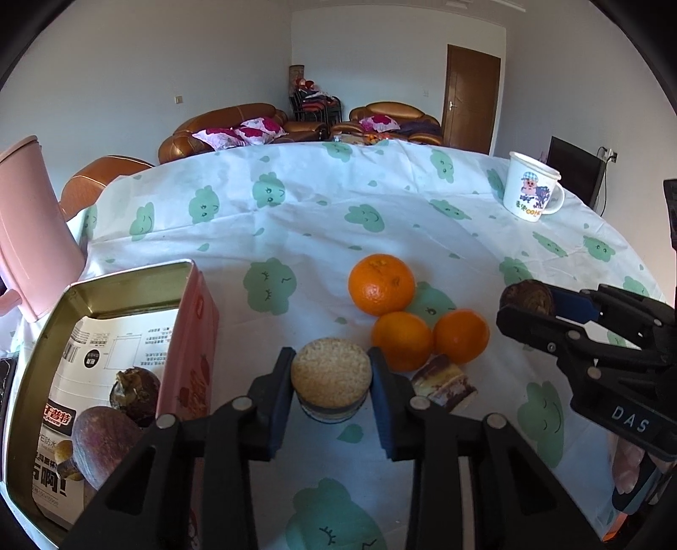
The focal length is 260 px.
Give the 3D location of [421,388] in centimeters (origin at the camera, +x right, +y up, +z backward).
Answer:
(4.4, -4.9, -11.6)

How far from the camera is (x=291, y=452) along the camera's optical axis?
113 millimetres

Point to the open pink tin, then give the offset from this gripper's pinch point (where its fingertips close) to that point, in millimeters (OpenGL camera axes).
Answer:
(127, 279), offset (-157, 42, -24)

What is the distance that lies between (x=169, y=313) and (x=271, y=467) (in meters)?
0.140

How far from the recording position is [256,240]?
25.4 centimetres

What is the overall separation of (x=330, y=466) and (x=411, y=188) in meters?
0.373

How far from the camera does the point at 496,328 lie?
170 mm

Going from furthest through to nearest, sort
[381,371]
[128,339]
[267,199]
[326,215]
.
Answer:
[267,199] → [326,215] → [128,339] → [381,371]

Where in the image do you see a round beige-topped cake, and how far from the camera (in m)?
(331, 372), 0.100 m

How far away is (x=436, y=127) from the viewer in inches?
114.54

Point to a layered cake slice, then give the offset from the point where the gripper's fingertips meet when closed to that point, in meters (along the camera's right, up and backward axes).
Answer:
(444, 383), offset (0.055, -0.011, 0.020)

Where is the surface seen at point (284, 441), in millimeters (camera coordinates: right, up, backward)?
(-24, -79, -117)

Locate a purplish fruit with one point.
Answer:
(104, 440)

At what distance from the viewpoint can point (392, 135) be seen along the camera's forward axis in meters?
2.555

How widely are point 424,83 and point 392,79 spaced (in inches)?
19.95

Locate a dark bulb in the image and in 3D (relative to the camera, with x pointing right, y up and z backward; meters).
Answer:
(136, 396), at (-0.108, -0.059, -0.104)

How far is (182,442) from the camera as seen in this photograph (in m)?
0.060

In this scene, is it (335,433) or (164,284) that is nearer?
(335,433)

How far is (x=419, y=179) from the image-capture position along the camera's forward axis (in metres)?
0.362

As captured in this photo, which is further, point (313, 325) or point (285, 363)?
point (313, 325)

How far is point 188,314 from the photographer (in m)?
0.129

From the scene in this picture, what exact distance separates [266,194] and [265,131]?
2739 mm
